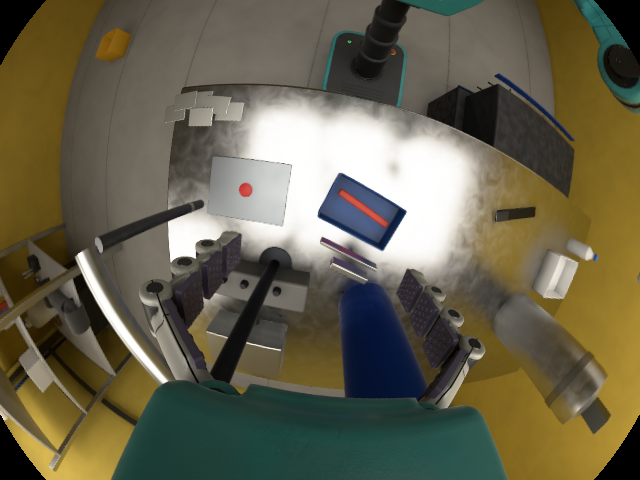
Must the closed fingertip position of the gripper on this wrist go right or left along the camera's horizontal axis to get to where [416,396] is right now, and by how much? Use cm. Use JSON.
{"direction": "right", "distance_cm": 17.4}

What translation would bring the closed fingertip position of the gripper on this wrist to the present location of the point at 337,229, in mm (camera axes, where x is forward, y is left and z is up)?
(518, -51, 50)

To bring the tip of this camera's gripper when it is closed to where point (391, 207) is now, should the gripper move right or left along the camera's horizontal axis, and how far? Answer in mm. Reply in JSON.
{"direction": "right", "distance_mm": 213}

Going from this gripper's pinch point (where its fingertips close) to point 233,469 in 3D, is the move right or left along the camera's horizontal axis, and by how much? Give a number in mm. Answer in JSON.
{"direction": "left", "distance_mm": 16}

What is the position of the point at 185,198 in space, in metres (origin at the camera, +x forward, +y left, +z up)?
(0.644, 0.459, 0.142)

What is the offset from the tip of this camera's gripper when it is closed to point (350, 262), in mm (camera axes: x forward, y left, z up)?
(551, -96, -55)

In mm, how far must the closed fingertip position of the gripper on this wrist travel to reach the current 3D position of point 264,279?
442

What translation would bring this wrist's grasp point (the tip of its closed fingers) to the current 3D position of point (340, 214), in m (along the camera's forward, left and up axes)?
(0.498, -0.058, 0.093)

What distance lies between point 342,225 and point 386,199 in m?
0.151

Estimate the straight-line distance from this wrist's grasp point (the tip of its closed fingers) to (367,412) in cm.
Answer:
11.3

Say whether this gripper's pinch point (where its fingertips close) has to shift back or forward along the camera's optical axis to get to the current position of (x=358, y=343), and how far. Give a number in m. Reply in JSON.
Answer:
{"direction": "forward", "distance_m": 0.332}

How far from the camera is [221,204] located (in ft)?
2.104

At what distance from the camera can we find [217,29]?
3.410ft

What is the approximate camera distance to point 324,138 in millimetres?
583

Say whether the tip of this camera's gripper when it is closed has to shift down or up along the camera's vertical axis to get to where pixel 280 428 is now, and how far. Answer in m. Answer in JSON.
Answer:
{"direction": "down", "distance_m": 0.017}

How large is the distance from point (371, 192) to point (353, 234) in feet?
0.451

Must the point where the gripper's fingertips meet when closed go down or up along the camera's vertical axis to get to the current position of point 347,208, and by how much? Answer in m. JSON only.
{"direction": "up", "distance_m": 0.111}

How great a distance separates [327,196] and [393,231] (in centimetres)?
21.4

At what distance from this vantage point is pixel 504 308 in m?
0.739

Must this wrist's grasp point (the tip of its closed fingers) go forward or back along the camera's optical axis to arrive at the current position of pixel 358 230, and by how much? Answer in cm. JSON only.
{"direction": "forward", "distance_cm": 51.2}
